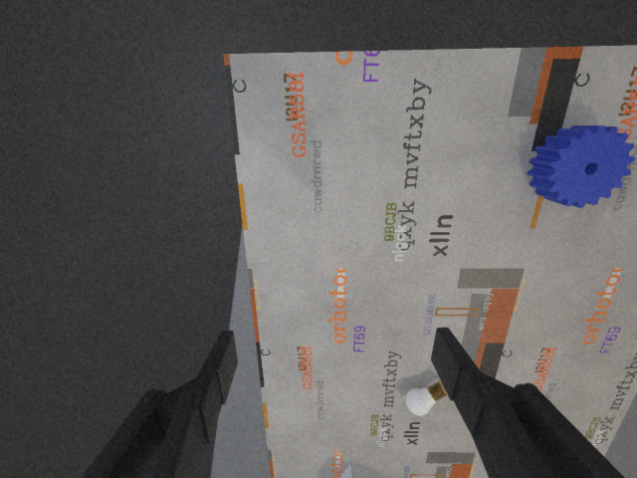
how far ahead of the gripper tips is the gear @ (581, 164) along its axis Approximately 7.2 centimetres.
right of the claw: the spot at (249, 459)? Nope
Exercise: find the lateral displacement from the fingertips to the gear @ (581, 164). It comes to 16.5 centimetres to the right.
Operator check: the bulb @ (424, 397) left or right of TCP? Hmm, right.
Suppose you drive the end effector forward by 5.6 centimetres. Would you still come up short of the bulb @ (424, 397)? Yep
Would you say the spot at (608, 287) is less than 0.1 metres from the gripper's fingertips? Nope
